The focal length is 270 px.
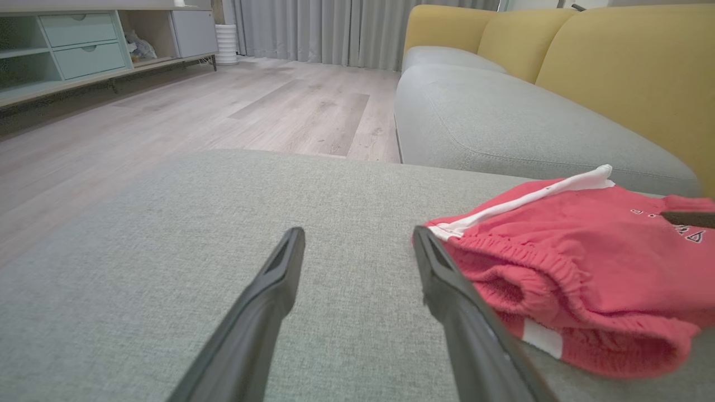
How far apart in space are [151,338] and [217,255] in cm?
6.2

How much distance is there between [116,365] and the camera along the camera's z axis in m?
0.129

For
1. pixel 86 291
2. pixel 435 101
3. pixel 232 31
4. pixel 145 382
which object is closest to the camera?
pixel 145 382

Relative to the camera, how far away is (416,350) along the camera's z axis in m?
0.140

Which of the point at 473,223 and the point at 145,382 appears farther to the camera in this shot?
the point at 473,223

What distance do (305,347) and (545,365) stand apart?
125mm

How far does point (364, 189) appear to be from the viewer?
10.95 inches

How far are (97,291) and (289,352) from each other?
0.131 m

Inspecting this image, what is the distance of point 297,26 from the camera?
3011mm

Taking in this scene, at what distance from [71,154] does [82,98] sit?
2.959ft

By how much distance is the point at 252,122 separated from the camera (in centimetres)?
144.2

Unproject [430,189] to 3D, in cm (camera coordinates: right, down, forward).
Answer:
(7.7, -2.5, 28.7)

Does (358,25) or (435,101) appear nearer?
(435,101)

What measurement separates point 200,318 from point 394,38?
3.519m

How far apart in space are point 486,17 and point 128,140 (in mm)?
2589

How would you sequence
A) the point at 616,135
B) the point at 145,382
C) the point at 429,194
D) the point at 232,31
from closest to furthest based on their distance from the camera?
the point at 145,382 → the point at 429,194 → the point at 616,135 → the point at 232,31

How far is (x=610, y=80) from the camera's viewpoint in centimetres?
85.4

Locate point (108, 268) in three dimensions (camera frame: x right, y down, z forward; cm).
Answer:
(-16.8, 3.8, 17.8)

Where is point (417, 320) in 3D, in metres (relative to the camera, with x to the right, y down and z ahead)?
(0.034, 0.061, 0.155)

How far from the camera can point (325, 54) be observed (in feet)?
10.323

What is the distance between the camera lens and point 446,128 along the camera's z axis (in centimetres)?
61.6

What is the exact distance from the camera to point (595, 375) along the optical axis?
0.135m

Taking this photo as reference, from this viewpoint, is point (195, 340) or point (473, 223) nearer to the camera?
point (195, 340)
